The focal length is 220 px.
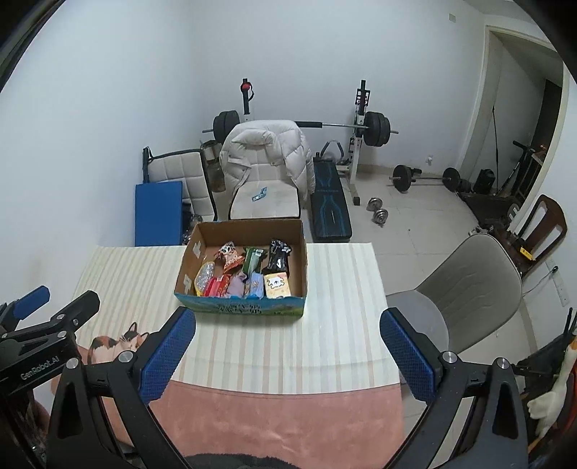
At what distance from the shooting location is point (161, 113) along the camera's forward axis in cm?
112.3

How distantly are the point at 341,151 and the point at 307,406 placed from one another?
2173 mm

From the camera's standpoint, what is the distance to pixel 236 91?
167.7cm

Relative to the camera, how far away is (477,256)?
62.7cm

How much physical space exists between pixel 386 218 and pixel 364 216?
0.21m

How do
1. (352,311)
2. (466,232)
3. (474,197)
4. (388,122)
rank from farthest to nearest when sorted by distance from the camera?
(474,197)
(466,232)
(388,122)
(352,311)

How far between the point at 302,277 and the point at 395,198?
1.84 m

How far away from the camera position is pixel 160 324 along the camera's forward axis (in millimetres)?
555

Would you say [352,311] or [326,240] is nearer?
[352,311]

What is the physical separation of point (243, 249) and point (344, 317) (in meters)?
0.36

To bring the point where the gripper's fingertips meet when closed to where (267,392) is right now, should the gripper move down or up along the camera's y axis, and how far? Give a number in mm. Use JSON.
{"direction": "down", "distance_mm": 314}

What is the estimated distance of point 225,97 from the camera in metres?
1.71

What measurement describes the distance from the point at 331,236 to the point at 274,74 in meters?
1.52

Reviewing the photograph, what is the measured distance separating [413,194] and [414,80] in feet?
4.08

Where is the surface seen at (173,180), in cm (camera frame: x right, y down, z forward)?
(-66.5, -37.8, 114.7)

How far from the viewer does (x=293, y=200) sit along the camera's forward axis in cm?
135.5

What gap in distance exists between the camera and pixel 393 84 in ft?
5.05

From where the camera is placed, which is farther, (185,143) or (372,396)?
(185,143)

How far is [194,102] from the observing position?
1.56m

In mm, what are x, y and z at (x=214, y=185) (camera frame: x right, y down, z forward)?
(-738, -602, 2151)

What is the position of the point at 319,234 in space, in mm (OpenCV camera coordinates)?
(241, -73, 1615)

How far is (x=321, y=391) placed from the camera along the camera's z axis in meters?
0.44

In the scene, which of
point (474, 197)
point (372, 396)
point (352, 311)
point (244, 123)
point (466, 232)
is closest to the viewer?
point (372, 396)

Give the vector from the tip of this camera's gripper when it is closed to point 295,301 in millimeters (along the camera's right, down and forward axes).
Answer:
(19, 93, 371)

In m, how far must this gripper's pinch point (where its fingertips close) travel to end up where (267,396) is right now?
0.45

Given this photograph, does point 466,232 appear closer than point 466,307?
No

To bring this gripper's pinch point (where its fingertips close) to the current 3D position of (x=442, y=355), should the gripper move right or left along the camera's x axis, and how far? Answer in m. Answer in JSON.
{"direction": "right", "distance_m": 0.063}
